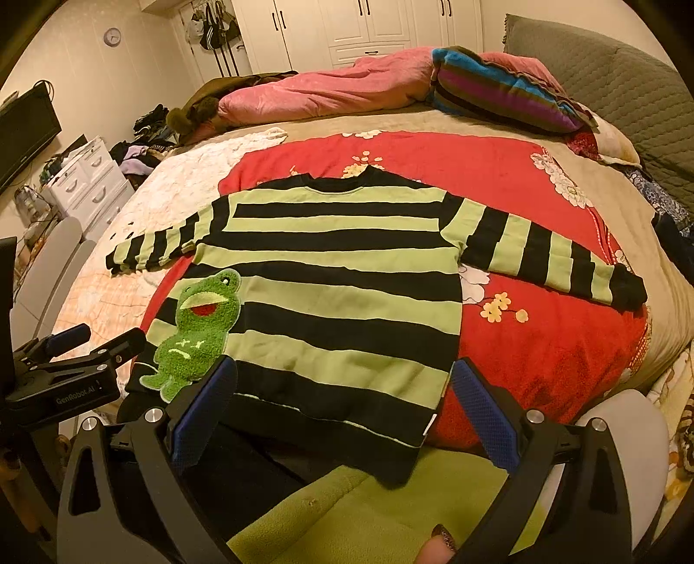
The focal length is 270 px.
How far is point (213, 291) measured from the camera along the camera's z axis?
345 mm

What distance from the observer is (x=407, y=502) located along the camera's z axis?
0.625 ft

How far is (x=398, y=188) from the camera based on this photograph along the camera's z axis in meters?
0.458

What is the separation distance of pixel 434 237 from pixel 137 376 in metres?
0.447

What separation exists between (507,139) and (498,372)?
0.656 m

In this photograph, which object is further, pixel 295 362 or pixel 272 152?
pixel 272 152

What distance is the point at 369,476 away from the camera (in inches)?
8.65

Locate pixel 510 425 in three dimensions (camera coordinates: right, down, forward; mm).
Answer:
(55, 47, 66)

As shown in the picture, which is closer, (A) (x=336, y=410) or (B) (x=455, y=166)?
(A) (x=336, y=410)

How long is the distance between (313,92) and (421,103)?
42.0 centimetres

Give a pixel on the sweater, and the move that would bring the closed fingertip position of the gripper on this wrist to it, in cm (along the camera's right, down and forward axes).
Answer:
(338, 269), offset (-0.9, -5.7, 22.7)

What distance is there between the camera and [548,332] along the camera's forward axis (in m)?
0.249

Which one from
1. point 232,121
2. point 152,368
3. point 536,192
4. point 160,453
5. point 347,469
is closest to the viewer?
point 160,453

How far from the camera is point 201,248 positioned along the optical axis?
0.421 metres

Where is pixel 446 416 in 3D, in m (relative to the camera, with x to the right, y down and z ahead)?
(0.104, 0.134, 0.233)

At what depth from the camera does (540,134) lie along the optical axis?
61.2 centimetres

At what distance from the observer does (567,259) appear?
28.4 centimetres

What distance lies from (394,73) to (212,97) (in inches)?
31.39
